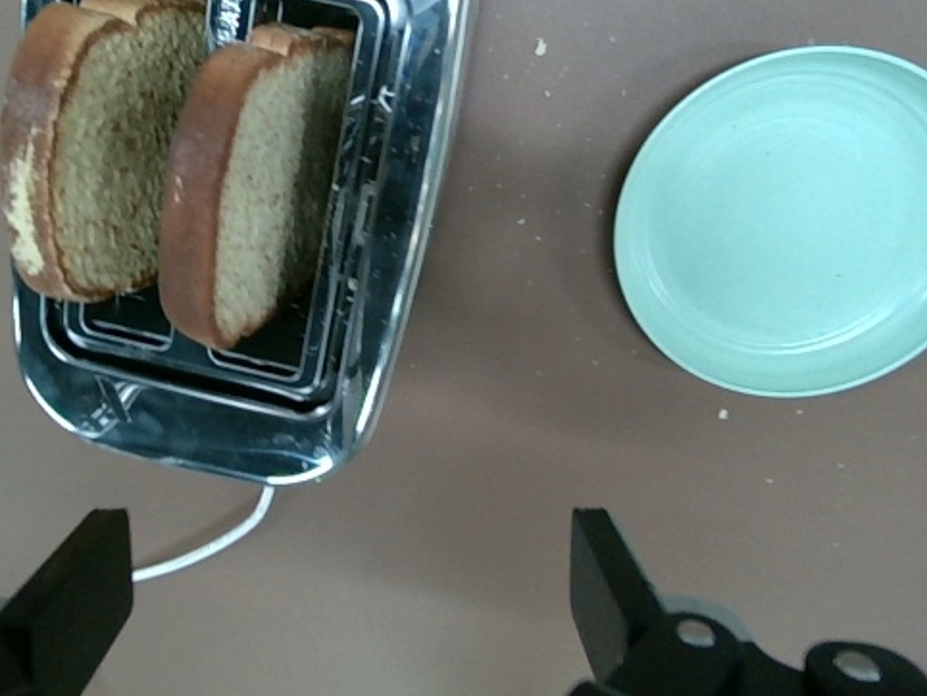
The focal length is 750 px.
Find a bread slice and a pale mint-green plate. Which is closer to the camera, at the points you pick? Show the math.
Bread slice: pixel (100, 70), depth ≈ 23.0 cm
Pale mint-green plate: pixel (810, 206), depth ≈ 41.6 cm
Comparison: 23.0 < 41.6
Answer: bread slice
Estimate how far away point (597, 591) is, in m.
0.127
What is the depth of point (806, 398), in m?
0.457
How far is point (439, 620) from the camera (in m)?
0.537
